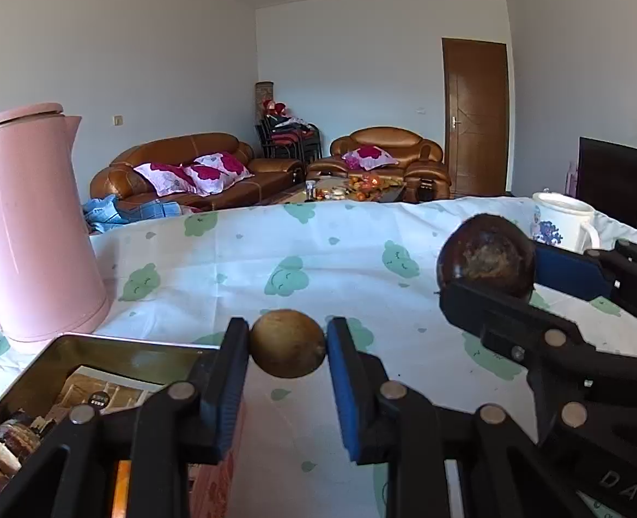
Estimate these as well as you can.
- Could you check if pixel [374, 351] is closer to the camera than 0.18 m?
- No
- Of the two, pixel [78, 83] and pixel [222, 73], which one is farther back?
- Pixel [222, 73]
- Tell me the distance from the viewpoint to pixel [400, 113]. [meters]
- 3.87 m
- Which is more close to camera, pixel [396, 163] or pixel [493, 226]?
- Pixel [493, 226]
- depth from camera for pixel [442, 161]
[meters]
- 3.58 m
- how far apart pixel [442, 161] and pixel [396, 163]
[meters]
- 0.65 m
